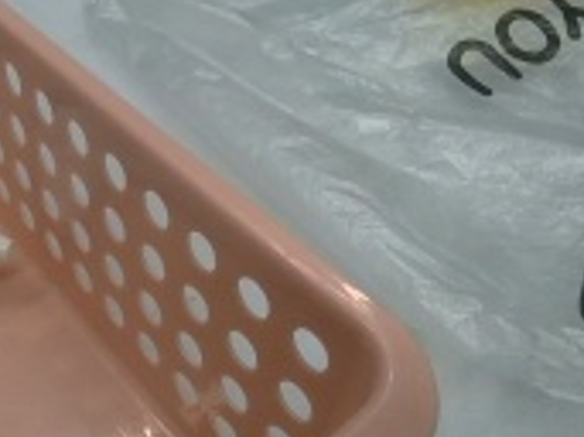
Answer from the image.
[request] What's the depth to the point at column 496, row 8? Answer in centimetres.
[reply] I'd estimate 34.9 cm.
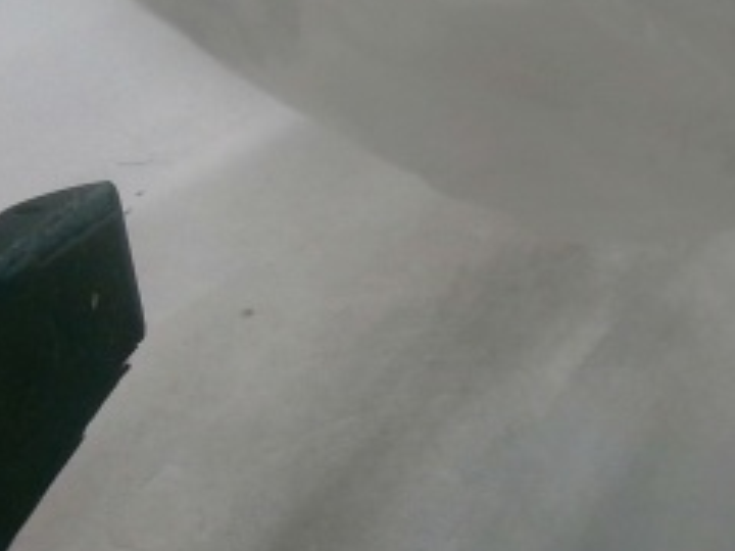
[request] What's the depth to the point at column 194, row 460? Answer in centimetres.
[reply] I'd estimate 13.0 cm.
